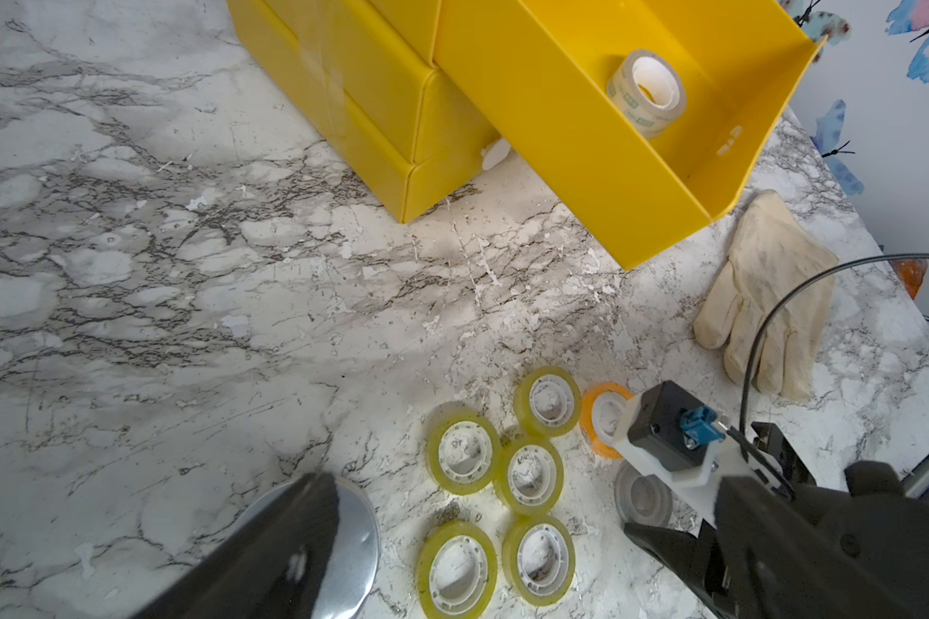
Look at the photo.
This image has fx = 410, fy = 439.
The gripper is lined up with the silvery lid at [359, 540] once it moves 71mm left and 88mm down.
